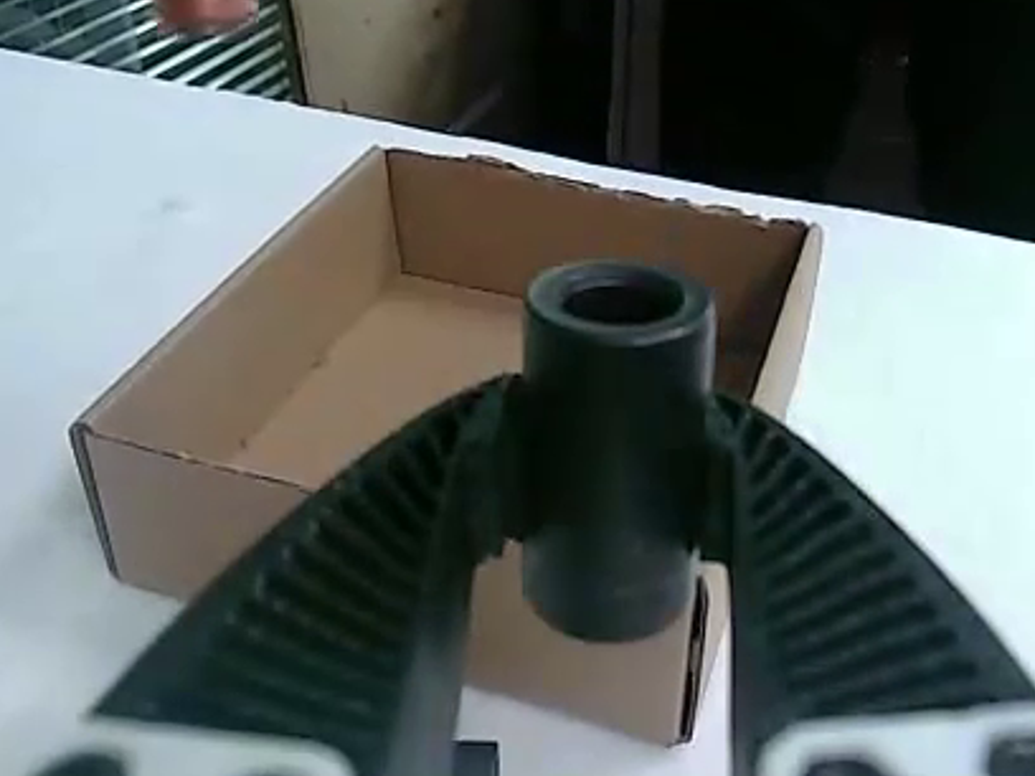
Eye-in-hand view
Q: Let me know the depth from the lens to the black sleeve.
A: 127 mm
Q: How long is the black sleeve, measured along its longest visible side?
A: 44 mm
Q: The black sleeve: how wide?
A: 19 mm
